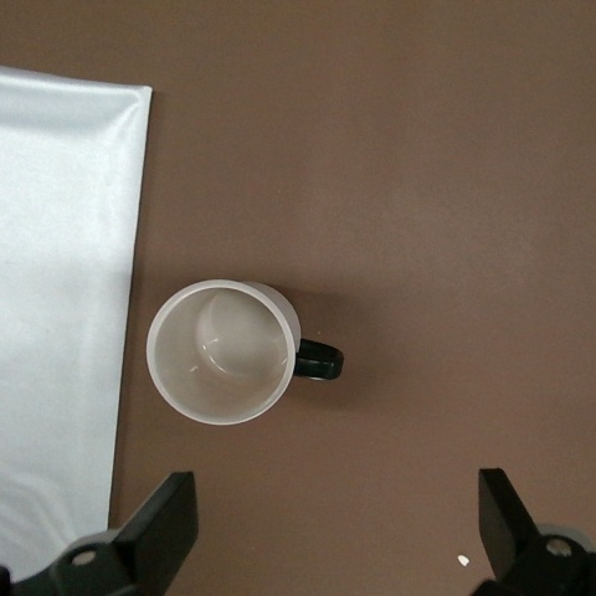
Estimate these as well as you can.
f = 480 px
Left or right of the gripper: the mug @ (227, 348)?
left
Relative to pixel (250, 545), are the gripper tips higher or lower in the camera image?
higher
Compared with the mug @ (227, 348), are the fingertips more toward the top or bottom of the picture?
bottom
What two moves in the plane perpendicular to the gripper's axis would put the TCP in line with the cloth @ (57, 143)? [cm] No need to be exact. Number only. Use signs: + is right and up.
(-23, 16)
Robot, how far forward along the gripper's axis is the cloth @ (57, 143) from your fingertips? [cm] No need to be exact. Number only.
23
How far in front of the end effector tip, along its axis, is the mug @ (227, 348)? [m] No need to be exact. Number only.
0.23
